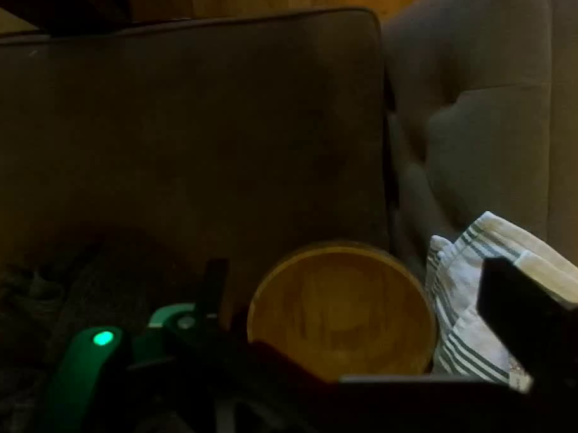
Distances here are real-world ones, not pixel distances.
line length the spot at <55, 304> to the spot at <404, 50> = 24.0 inches
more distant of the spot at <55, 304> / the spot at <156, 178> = the spot at <156, 178>
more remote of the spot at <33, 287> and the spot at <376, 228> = the spot at <376, 228>
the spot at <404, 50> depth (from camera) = 27.5 inches
